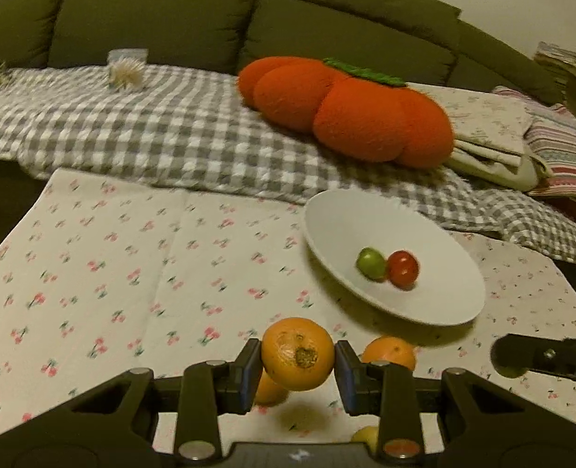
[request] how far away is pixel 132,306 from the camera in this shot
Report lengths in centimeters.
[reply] 25.2 centimeters
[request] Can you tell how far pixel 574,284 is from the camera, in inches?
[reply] 23.0 inches
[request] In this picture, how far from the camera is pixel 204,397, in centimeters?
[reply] 8.0 centimeters
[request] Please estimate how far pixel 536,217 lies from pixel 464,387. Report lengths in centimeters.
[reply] 63.7 centimeters
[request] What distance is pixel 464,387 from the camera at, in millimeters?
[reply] 79 millimeters
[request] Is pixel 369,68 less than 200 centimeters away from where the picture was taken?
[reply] yes
